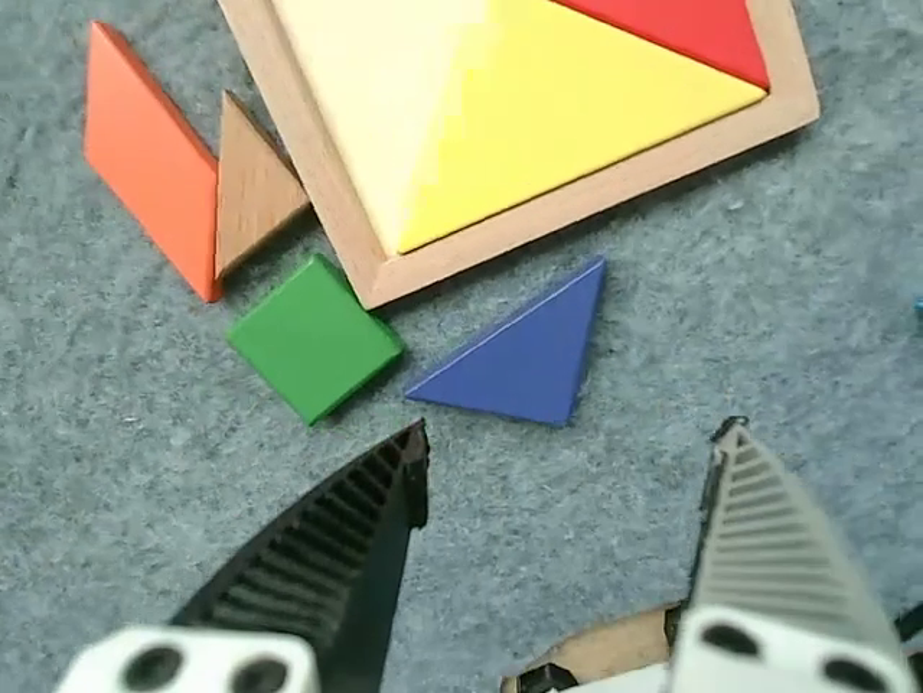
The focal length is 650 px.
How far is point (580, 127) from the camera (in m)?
0.155
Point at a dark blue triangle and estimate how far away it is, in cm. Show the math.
Position in the image: (525, 354)
Edges: (502, 322), (567, 422)
Size in the image = sqrt((567 - 502)^2 + (422 - 322)^2) = 119 px
Actual size: about 3.3 cm
Depth = focal length * actual size / size in the image = 650 * 3.3 / 119 = 18.0 cm
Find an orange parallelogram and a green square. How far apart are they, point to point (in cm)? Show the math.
Orange parallelogram: at (144, 160), depth: about 16.7 cm
Green square: at (313, 335), depth: about 17.6 cm
Offset in the image plane: about 6.0 cm
Depth offset = 17.6 - 16.7 = 0.9 cm
Straight-line distance = sqrt(offset in the image plane^2 + depth offset^2) = sqrt(6.0^2 + 0.9^2) = 6.1 cm
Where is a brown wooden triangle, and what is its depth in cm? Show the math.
Position in the image: (253, 182)
Edges: (218, 187), (303, 190)
Size in the image = sqrt((303 - 218)^2 + (190 - 187)^2) = 85 px
Actual size: about 2.2 cm
Depth = focal length * actual size / size in the image = 650 * 2.2 / 85 = 16.8 cm
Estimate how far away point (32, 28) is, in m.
0.170
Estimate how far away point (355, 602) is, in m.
0.086
